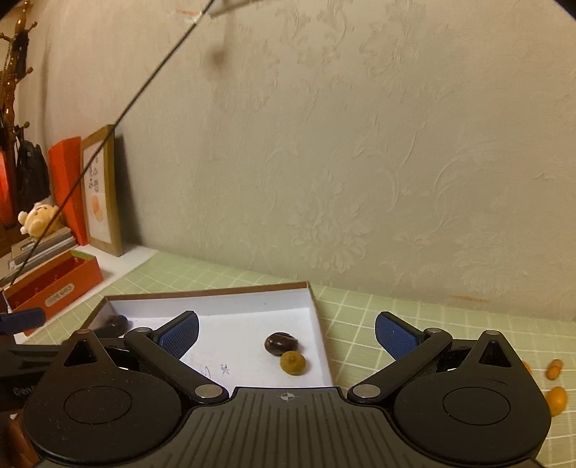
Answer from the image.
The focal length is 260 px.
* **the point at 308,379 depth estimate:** 27.0 cm
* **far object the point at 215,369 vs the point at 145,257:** the point at 145,257
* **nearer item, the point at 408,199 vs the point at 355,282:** the point at 408,199
